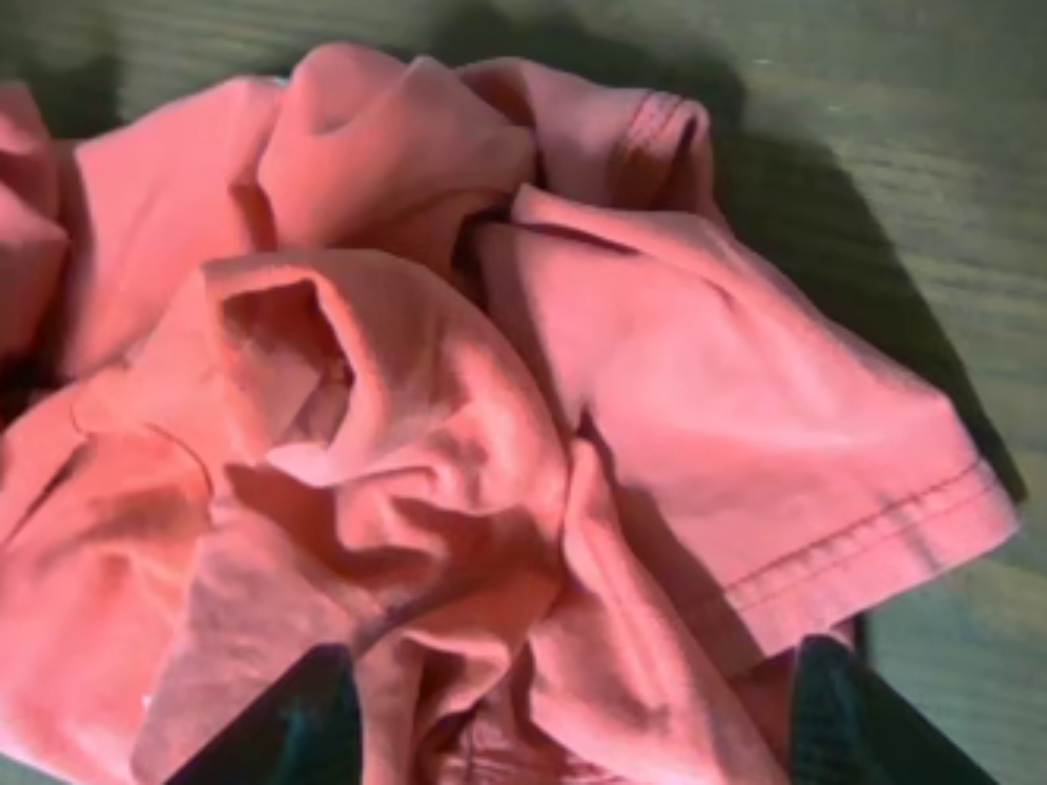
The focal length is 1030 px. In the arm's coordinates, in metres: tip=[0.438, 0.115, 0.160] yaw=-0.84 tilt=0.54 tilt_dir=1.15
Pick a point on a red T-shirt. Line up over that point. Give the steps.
Red T-shirt: at (361, 420)
Where the gripper would land: (721, 540)
Gap right in the picture ≈ -0.067 m
Gap up in the picture ≈ 0.027 m
Picture right, in the arm's axes = (cos(yaw), sin(yaw)) = (cos(-0.84), sin(-0.84)) = (0.667, -0.745)
Picture up, in the arm's axes = (-sin(yaw), cos(yaw)) = (0.745, 0.667)
Move = gap right · picture right + gap up · picture up = -0.067 · (0.667, -0.745) + 0.027 · (0.745, 0.667) = (-0.025, 0.068) m
New position = tip + move = (0.438, 0.115) + (-0.025, 0.068) = (0.413, 0.183) m
Distance to move = √((-0.025)² + 0.068²) = 0.072 m
Already lined up (within 0.02 m)? 0.072 ≥ 0.02, so no
